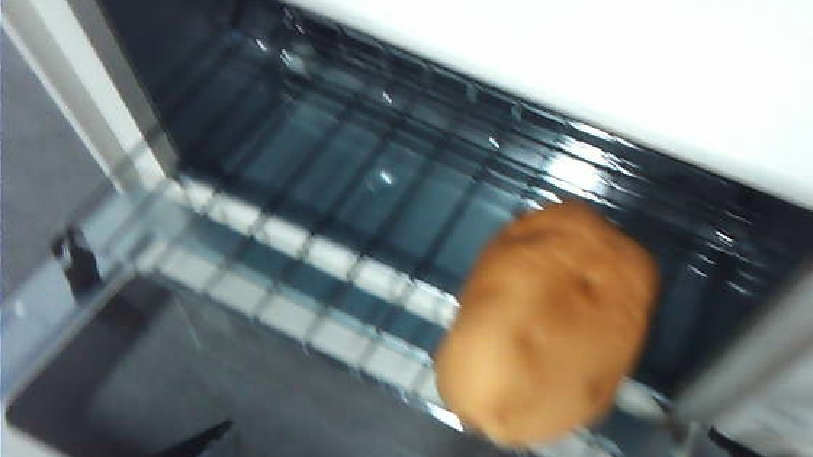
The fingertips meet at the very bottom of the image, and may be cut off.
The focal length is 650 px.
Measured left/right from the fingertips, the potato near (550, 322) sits 22 millimetres to the right.
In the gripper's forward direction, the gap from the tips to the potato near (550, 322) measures 65 millimetres.
